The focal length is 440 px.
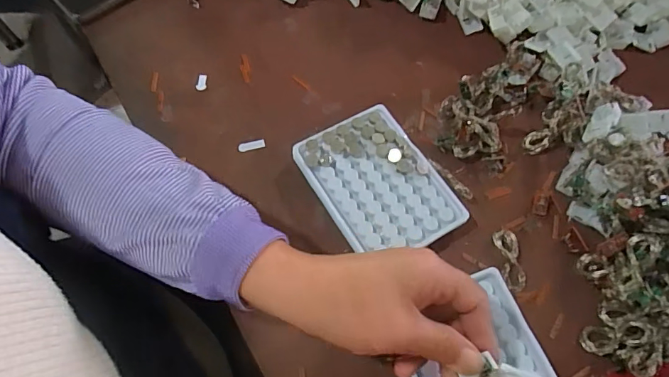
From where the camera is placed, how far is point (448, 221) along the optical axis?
1.176 ft

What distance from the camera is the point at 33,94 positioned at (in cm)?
29.5

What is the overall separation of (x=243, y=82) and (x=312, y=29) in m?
0.098

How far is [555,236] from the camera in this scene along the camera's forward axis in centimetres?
37.0

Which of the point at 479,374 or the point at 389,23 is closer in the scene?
the point at 479,374

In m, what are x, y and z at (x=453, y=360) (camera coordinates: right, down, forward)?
(0.072, 0.104, 0.269)

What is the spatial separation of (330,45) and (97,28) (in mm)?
239

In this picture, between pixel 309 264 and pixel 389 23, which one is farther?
pixel 389 23

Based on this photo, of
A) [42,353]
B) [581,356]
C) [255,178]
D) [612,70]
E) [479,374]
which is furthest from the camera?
[612,70]

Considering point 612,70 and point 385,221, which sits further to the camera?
point 612,70

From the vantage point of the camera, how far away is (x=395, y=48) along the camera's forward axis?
454 millimetres

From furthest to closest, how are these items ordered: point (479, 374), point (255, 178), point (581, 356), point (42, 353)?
point (255, 178) > point (581, 356) > point (479, 374) > point (42, 353)

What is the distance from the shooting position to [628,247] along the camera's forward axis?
33.4 cm

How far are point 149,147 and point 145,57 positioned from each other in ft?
0.606

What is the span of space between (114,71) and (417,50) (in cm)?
30.2

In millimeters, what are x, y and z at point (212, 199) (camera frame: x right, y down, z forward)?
(-76, 7, 275)

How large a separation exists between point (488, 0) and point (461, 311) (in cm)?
31.8

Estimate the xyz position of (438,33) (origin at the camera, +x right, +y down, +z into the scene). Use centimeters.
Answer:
(11.0, -16.5, 46.9)

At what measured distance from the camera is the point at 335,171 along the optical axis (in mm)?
374

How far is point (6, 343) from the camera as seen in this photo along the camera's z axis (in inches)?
8.19

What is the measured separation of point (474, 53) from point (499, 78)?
6.1 cm

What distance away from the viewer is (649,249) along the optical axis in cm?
32.8

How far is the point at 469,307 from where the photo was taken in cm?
27.9
